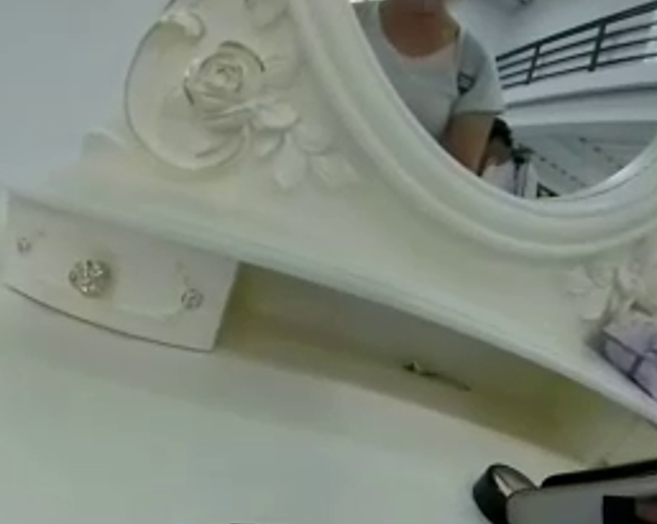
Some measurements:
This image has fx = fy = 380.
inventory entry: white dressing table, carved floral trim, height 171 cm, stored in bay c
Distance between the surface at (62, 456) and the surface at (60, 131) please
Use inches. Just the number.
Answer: 12.2
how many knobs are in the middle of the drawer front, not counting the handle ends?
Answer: just one
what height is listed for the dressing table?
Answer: the listed height is 171 cm.
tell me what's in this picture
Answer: a white vanity with carved flowers, a mirror reflecting people, a little drawer next to an open shelf, and part of a gripper in the bottom corner.
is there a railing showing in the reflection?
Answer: yes, a dark one
